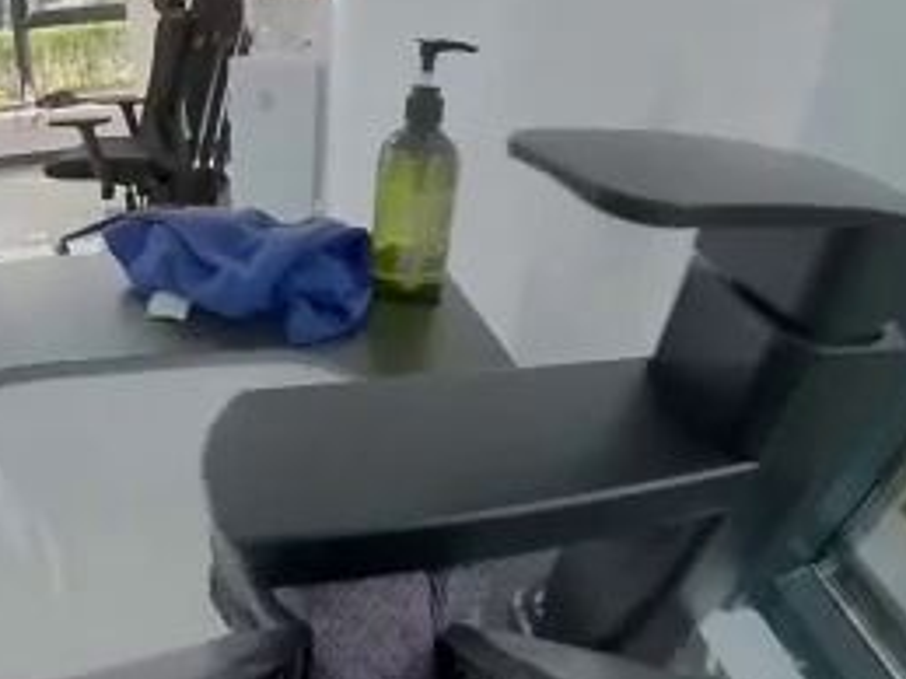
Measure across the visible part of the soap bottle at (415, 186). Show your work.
Actual span ~ 18.6 cm
Opposite edges: (402, 299), (434, 39)
Apparent span = sqrt((434 - 402)**2 + (299 - 39)**2) = 262 px
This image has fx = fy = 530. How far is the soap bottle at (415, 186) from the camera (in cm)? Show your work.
Distance from the camera = focal length * actual span / apparent span = 530 * 18.6 / 262 = 37.6 cm
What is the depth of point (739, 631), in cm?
50.8
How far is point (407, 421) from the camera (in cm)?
10.6
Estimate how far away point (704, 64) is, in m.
0.259
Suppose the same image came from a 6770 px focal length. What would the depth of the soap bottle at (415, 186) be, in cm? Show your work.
Distance from the camera = focal length * actual span / apparent span = 6770 * 18.6 / 262 = 480.6 cm
